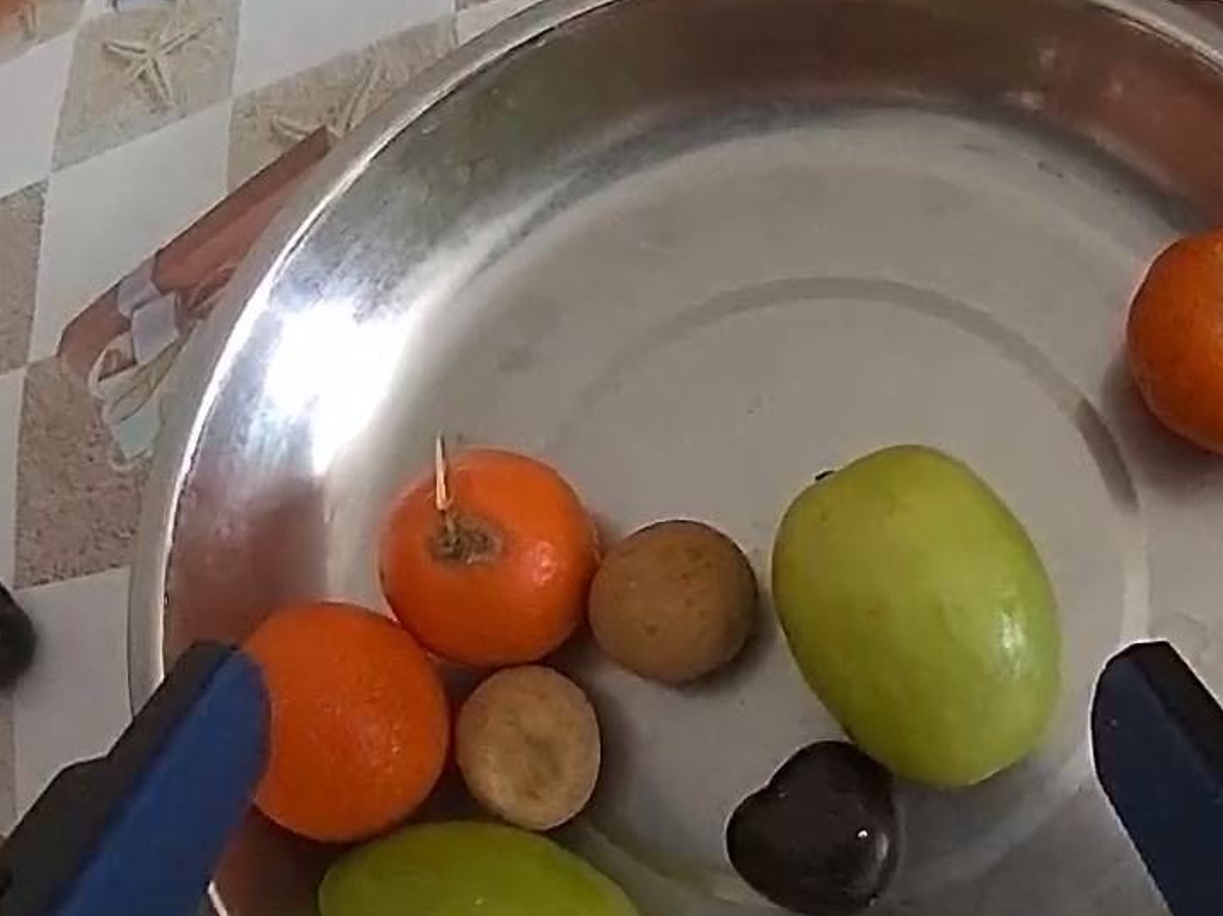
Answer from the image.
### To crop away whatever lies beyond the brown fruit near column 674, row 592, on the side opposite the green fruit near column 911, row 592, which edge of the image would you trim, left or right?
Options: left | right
left

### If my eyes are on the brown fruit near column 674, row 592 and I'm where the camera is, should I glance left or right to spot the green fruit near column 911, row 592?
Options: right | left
right

